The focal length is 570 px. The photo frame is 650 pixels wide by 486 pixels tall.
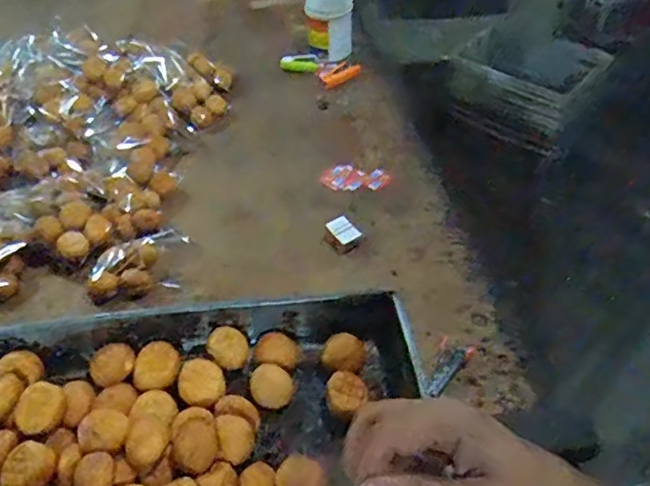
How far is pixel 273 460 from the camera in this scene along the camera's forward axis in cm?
61.1

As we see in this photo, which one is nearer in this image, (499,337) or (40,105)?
(499,337)

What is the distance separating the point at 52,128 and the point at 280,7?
0.763 meters

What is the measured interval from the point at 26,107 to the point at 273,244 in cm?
61.8

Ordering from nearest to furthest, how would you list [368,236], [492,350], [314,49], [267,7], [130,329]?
1. [130,329]
2. [492,350]
3. [368,236]
4. [314,49]
5. [267,7]

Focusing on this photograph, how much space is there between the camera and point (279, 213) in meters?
1.019

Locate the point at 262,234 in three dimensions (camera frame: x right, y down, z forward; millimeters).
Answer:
(-109, -15, 996)

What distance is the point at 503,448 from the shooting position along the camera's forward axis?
0.332 m

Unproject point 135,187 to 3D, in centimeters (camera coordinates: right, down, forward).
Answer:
(-33.0, -9.7, 97.9)

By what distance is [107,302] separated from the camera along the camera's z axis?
2.957 ft

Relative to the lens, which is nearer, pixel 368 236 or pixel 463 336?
pixel 463 336

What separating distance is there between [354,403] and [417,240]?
1.332 feet

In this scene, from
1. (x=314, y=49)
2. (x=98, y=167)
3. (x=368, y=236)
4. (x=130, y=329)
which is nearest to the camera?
(x=130, y=329)

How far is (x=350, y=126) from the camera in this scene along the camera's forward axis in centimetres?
127.7

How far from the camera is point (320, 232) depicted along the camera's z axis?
98.5 centimetres

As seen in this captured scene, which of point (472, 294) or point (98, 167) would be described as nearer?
point (472, 294)

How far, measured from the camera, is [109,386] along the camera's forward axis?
0.628m

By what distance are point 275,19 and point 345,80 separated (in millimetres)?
470

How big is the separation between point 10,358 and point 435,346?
0.539m

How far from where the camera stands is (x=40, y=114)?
1.120m

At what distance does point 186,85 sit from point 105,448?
85.4cm

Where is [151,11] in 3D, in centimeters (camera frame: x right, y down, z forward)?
(-53.9, -72.0, 174.0)

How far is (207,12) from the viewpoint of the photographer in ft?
5.214
